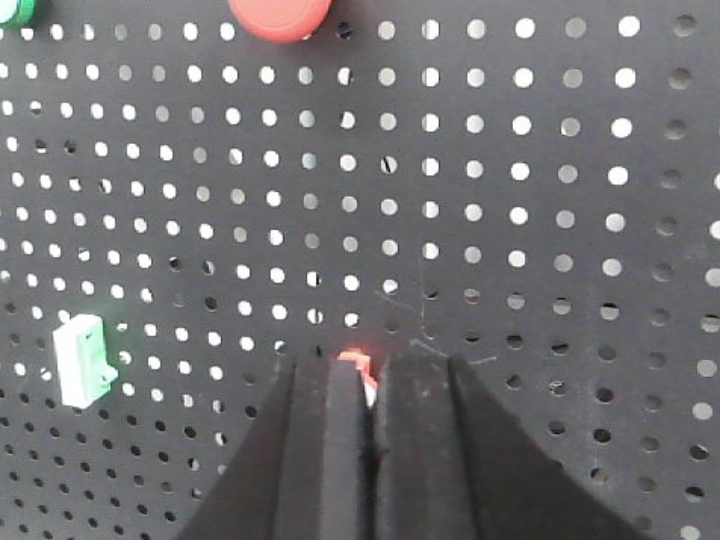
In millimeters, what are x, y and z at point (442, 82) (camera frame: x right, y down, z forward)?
(29, -65, 256)

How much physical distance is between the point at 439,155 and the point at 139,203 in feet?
0.441

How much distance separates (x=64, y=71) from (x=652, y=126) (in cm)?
23.6

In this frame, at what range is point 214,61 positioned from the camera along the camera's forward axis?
286 mm

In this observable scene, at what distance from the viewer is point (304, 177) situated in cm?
28.8

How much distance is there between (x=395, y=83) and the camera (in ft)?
0.861

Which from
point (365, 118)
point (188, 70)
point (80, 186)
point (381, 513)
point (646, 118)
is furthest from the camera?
point (80, 186)

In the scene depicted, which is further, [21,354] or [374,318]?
[21,354]

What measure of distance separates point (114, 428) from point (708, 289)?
0.271 m

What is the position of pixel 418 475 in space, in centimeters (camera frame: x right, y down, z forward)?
(0.6, 2.2, 8.3)

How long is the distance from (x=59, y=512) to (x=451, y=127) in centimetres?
29.3

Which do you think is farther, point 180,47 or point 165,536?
point 165,536

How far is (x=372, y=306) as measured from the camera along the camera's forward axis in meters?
0.294

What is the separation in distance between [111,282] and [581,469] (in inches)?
8.34

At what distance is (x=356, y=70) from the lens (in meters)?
0.266

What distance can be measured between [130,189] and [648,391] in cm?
21.8

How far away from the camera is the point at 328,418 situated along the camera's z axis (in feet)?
0.310

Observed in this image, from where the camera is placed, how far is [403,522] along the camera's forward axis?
75mm

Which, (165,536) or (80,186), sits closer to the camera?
(80,186)

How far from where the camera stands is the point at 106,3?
0.296m

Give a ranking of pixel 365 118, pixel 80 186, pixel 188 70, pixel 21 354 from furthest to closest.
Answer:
pixel 21 354 → pixel 80 186 → pixel 188 70 → pixel 365 118

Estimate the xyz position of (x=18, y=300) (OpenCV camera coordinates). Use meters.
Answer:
(-0.163, 0.014, 0.366)

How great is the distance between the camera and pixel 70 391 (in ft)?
1.124
